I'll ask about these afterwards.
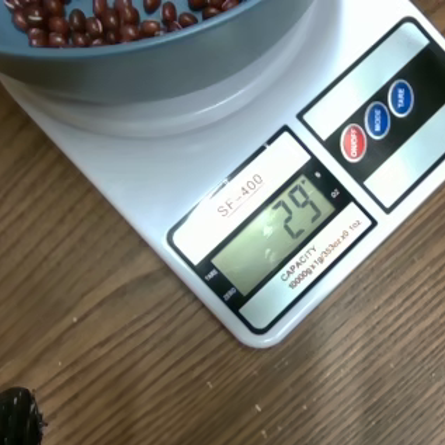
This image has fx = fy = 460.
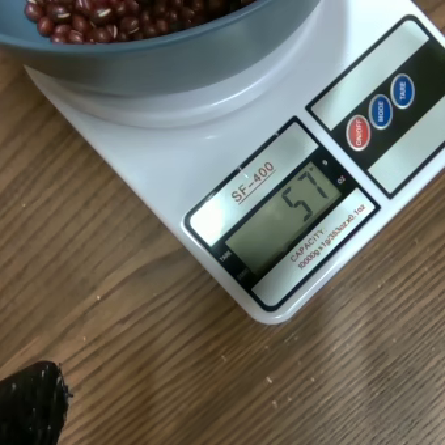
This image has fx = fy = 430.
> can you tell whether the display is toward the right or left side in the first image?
Right.
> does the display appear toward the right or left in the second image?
Right.
